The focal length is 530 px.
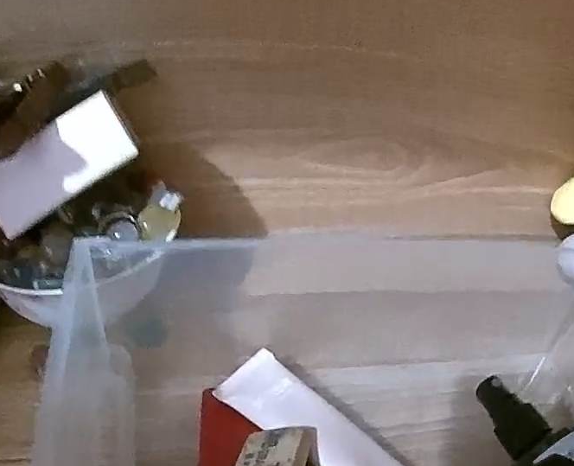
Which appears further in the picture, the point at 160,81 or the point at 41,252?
the point at 160,81

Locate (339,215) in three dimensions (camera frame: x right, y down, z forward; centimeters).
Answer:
(3.5, -1.2, 35.5)

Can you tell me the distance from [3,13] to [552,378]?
36.6 centimetres

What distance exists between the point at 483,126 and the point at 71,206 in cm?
26.2

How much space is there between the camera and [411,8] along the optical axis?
290 millimetres

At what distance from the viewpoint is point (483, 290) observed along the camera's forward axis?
25.0 centimetres

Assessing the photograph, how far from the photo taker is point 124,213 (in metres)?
0.250

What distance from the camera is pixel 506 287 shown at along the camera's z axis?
9.92 inches

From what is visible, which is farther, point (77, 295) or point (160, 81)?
point (160, 81)

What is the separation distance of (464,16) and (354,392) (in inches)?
9.14

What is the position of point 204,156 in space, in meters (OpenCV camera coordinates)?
(-0.049, -0.047, 0.315)

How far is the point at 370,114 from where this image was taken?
1.060 ft

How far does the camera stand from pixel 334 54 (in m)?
0.298

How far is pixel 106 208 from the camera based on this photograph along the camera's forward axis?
0.253 m

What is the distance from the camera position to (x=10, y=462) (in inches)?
7.67

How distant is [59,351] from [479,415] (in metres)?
0.200

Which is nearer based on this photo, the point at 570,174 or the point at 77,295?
the point at 77,295
